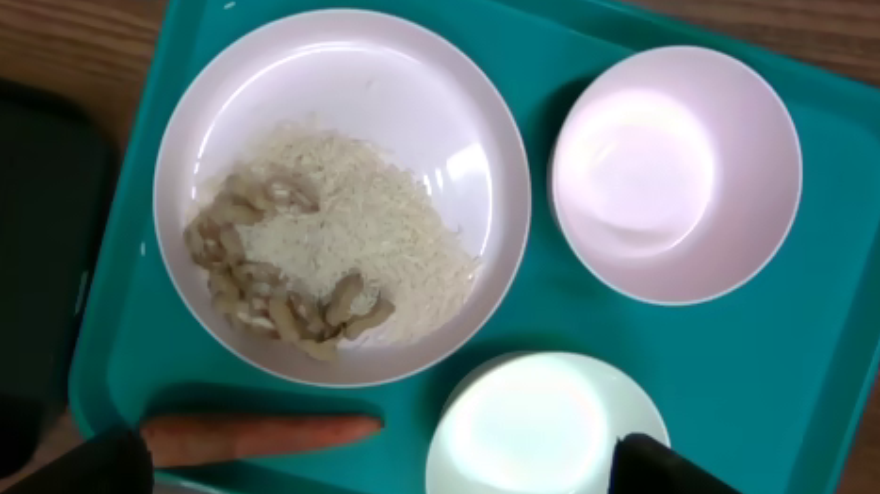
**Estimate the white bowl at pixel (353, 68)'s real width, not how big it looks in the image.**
185 millimetres.

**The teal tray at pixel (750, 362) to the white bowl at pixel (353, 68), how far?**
271 millimetres.

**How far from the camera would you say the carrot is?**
301 millimetres.

